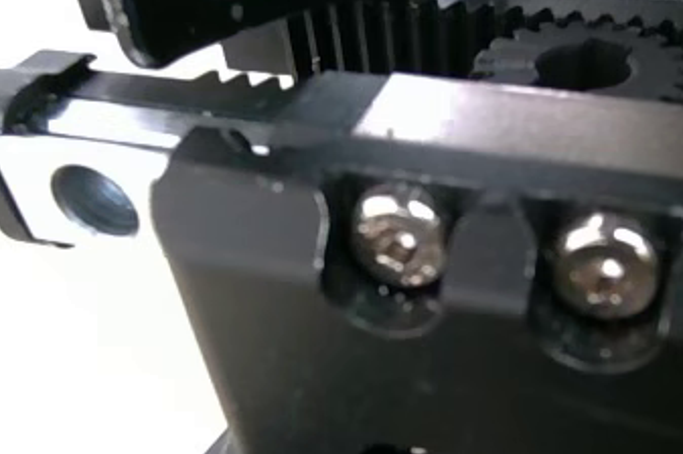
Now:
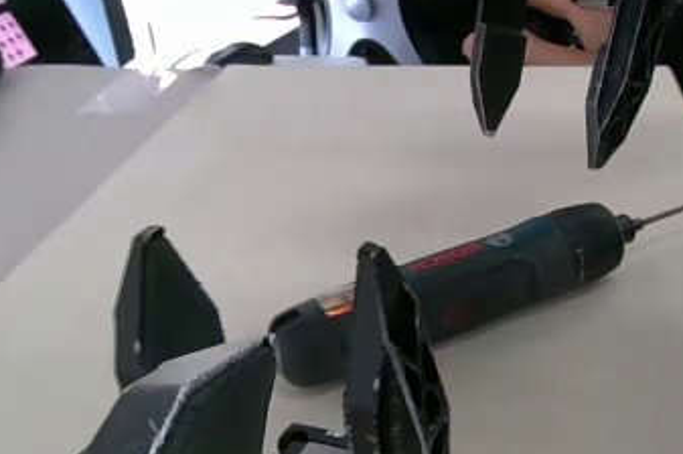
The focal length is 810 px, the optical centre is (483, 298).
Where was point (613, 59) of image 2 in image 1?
out of view
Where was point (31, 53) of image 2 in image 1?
out of view
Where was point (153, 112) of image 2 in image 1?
out of view
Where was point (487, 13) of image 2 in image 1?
out of view
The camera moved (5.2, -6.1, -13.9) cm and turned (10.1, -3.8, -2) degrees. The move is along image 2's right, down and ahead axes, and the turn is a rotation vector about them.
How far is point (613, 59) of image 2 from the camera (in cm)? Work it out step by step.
Same point in image 1: out of view, so can't triangulate
Depth: about 33.4 cm
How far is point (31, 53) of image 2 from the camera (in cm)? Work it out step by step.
Same point in image 1: out of view, so can't triangulate
Depth: about 102.4 cm
